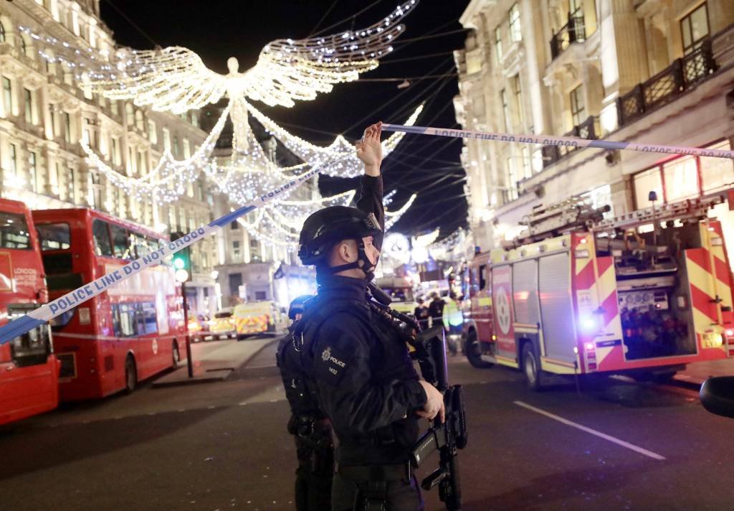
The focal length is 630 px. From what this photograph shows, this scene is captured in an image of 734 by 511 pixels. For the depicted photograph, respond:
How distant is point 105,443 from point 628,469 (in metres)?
7.11

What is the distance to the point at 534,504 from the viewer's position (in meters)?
5.18

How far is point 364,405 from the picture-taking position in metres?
2.37

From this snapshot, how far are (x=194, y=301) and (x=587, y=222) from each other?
53770 millimetres

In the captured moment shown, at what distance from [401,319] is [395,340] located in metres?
0.18

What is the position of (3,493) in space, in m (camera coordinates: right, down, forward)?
(-3.96, 2.59, 6.81)

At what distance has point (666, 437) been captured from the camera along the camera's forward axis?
7000 millimetres

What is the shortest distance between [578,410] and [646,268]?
2603 mm

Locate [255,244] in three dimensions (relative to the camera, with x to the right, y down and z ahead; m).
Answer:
(-12.63, -1.26, 70.94)

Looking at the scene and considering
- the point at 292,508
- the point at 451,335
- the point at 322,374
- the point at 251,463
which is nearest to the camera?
the point at 322,374

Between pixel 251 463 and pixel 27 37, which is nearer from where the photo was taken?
pixel 251 463

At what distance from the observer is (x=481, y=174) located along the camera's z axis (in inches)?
1423

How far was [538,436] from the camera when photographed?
754 cm

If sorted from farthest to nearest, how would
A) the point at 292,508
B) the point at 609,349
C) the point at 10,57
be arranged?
the point at 10,57 → the point at 609,349 → the point at 292,508

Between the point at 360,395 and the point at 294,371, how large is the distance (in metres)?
1.24

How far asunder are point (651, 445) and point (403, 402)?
542 centimetres

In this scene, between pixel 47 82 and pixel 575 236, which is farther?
pixel 47 82

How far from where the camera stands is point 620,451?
6.59 meters

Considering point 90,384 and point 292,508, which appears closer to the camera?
point 292,508

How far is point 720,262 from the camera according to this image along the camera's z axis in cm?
962

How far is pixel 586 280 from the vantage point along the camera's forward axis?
9.44m

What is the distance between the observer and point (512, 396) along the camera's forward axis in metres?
10.5

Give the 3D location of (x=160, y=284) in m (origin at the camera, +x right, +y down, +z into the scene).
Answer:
(-6.09, 0.85, 18.42)
